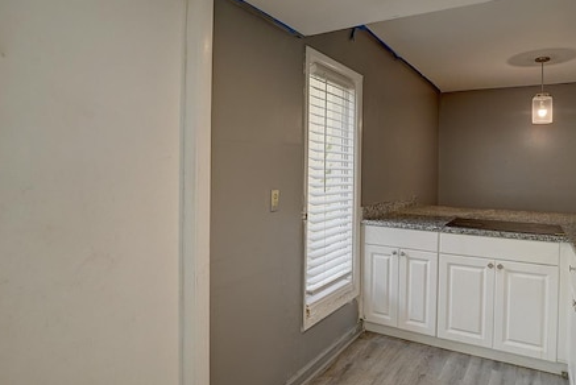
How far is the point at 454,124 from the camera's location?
167 inches

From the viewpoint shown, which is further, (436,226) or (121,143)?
(436,226)

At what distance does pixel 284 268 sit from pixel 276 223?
0.26m

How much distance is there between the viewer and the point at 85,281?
1.28 meters

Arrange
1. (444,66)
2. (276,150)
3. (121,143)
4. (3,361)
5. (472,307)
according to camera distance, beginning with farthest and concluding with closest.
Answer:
(444,66), (472,307), (276,150), (121,143), (3,361)

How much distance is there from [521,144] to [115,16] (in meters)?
4.11

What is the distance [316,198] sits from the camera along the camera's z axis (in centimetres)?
226

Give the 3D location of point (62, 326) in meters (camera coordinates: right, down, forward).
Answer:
(-0.68, 0.41, 1.23)

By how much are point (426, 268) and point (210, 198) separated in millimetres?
1743

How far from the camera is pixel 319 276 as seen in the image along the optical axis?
7.78 feet

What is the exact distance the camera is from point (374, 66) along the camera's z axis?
279 centimetres

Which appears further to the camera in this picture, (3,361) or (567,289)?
(567,289)

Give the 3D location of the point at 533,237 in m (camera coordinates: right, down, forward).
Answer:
(1.55, 0.29, 2.20)

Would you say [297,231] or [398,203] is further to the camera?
[398,203]

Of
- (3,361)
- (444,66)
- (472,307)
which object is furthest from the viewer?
(444,66)

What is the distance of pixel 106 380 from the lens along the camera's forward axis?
1.35 m

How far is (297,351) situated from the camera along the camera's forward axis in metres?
2.19

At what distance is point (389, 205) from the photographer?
3.14 m

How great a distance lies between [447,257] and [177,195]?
6.20 ft

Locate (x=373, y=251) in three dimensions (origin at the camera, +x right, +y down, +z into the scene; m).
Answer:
(0.67, 0.44, 2.80)

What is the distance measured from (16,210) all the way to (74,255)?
215 millimetres

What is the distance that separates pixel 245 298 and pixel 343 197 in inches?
41.2

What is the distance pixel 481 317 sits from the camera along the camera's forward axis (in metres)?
2.42
